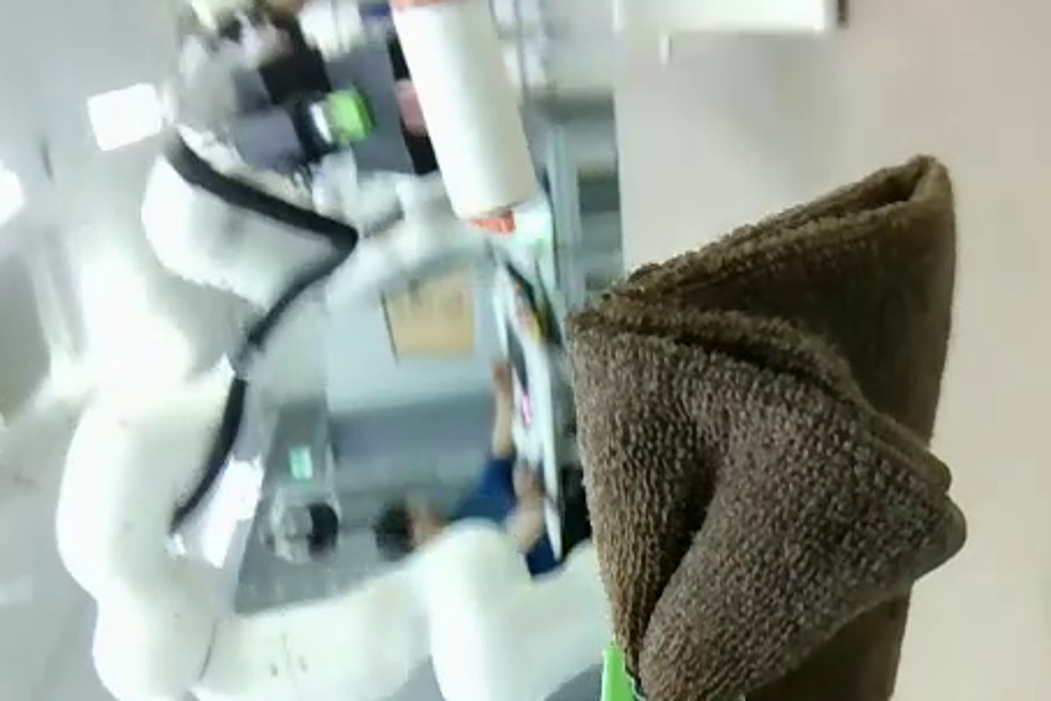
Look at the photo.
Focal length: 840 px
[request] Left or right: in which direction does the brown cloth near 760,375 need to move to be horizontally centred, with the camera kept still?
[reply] left
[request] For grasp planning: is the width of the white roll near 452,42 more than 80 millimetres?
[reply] no
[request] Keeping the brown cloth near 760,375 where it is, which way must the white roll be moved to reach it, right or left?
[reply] right
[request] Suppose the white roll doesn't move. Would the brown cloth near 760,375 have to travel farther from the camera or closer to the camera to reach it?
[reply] farther
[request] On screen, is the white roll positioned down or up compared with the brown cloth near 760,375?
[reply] up
